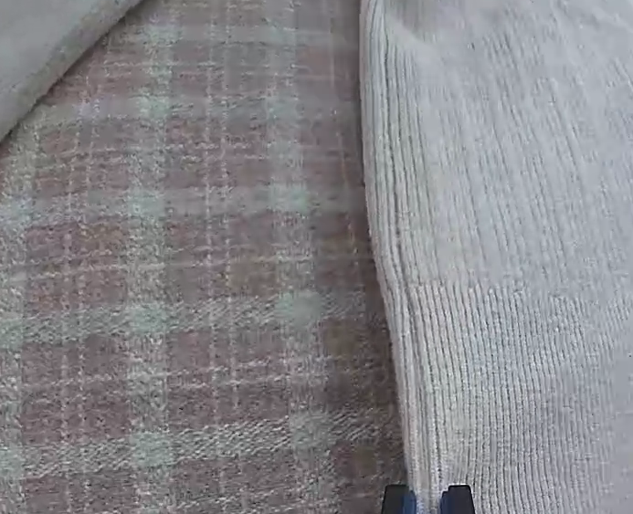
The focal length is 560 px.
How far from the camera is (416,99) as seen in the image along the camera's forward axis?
0.637 ft

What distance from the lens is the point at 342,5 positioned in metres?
0.221

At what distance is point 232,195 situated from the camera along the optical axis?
17.5 cm

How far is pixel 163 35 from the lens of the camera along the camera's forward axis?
194 millimetres

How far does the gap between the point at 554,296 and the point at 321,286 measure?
0.074 metres

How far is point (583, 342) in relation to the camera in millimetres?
161

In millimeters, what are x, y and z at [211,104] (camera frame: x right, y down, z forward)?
(-37, -52, 186)

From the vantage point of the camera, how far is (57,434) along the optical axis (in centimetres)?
13.6

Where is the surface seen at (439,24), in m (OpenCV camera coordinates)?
(0.047, -0.099, 0.219)

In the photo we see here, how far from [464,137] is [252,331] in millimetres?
100

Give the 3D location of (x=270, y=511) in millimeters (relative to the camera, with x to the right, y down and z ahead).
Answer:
(-14, 67, 141)

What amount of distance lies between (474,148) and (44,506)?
0.578ft

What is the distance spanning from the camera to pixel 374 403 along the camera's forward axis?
15.9 centimetres

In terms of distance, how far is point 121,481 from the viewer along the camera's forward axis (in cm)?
13.5

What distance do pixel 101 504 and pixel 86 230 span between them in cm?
7.7

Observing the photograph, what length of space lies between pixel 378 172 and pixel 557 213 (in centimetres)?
6.6

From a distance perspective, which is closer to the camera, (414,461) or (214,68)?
(414,461)

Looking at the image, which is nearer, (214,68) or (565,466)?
(565,466)

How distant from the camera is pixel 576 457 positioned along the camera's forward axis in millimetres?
142

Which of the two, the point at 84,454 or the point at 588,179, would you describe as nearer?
the point at 84,454

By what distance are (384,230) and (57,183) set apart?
0.339 ft
